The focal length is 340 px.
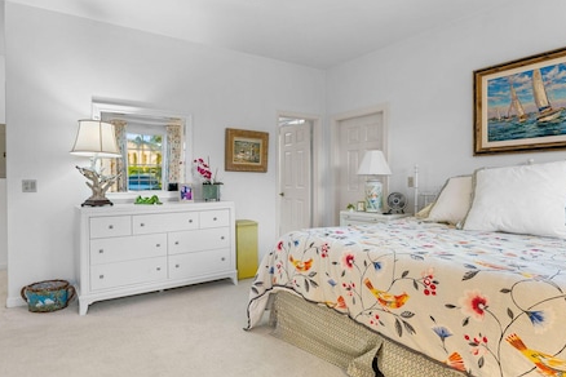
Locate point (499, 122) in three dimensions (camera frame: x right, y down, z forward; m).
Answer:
(1.87, -0.60, 3.32)

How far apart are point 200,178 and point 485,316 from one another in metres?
2.97

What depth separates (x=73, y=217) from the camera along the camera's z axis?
9.74 ft

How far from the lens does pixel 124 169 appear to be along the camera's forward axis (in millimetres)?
3239

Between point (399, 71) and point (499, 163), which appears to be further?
point (399, 71)

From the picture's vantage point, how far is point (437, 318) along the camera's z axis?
64.0 inches

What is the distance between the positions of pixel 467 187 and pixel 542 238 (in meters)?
0.82

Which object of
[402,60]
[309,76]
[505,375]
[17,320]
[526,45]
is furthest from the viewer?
[309,76]

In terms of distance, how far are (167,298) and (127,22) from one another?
272 centimetres

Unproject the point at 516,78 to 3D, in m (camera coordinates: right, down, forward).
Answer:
(1.94, -0.95, 3.20)

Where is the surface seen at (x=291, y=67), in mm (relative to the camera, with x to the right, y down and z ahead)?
(79, -1634, 4608)

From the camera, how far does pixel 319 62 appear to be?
4620 mm

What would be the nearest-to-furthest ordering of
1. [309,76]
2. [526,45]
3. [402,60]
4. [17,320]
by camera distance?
[17,320] → [526,45] → [402,60] → [309,76]

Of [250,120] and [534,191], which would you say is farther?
[250,120]

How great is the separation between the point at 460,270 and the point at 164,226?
236 centimetres

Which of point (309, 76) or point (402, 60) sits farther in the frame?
point (309, 76)

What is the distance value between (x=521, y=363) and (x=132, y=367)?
1.85 metres

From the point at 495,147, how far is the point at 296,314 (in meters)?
2.37

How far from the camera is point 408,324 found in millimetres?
1734

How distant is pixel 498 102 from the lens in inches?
131

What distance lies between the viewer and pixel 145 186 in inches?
133

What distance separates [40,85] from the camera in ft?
9.11

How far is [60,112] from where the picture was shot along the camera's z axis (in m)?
2.89
